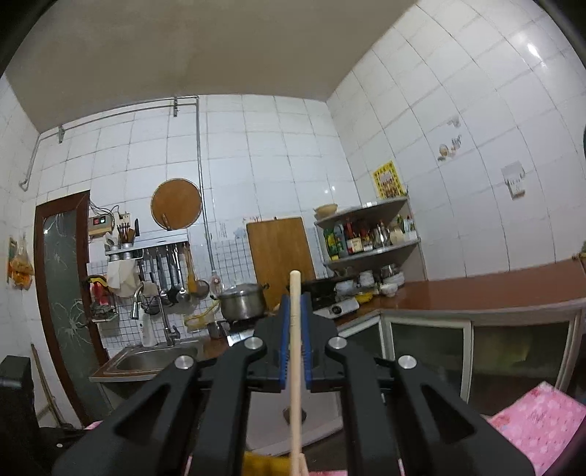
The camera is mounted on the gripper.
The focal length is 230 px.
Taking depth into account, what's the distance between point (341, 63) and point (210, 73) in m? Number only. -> 1.18
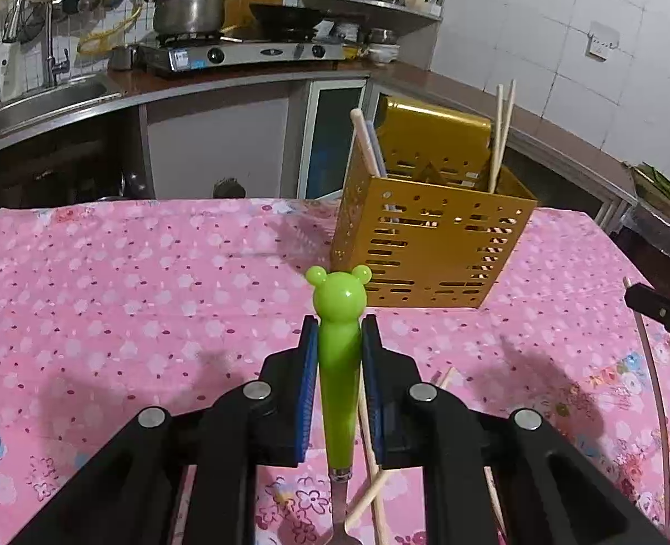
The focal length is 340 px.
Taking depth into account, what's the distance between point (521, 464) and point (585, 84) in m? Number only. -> 1.71
